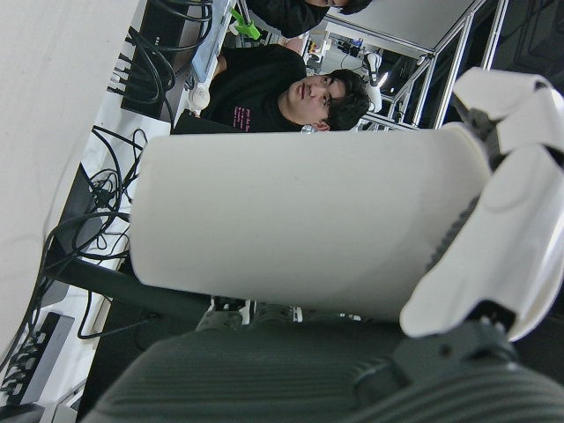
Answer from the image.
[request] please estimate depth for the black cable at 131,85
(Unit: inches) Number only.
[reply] 22.1
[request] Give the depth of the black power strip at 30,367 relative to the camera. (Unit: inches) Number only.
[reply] 24.5
